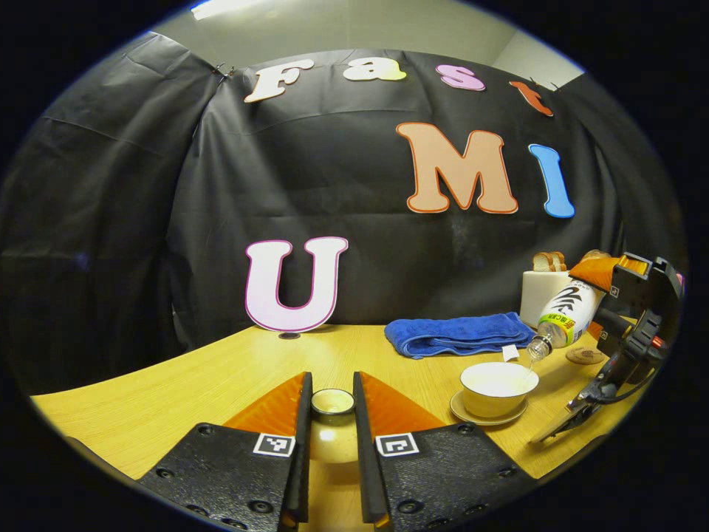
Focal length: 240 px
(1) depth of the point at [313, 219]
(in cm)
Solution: 67.9 centimetres
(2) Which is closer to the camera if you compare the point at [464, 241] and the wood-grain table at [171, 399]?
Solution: the wood-grain table at [171, 399]
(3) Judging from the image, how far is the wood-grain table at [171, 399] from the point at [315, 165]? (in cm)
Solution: 72.5 centimetres
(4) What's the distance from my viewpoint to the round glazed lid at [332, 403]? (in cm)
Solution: 11.3 centimetres
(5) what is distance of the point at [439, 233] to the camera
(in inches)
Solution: 24.5 inches
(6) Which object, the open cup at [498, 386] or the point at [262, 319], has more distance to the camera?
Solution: the point at [262, 319]
